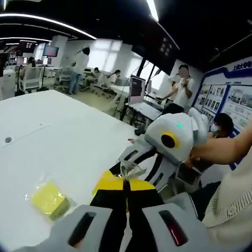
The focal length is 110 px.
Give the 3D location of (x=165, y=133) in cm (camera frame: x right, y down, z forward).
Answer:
(5.1, 0.9, 13.9)

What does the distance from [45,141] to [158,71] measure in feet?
5.87

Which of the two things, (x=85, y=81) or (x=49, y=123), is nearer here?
(x=49, y=123)

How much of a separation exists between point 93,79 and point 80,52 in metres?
1.24

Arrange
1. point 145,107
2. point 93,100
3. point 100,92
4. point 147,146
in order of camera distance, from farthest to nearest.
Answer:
1. point 100,92
2. point 93,100
3. point 145,107
4. point 147,146

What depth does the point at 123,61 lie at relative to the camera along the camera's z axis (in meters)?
4.36

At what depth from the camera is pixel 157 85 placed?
4282 mm

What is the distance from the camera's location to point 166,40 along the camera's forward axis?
0.71m

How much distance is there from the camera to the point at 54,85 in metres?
3.39

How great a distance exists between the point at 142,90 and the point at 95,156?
0.86m

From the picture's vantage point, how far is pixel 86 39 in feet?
14.17

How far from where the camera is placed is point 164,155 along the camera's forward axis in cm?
17.1

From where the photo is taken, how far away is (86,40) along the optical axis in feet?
14.20

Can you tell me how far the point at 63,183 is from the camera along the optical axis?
0.28 m

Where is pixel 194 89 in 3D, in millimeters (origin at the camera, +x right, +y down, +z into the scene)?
(2770, -1486, 3671)

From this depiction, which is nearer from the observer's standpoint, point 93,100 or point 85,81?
point 93,100

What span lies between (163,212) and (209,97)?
3435mm
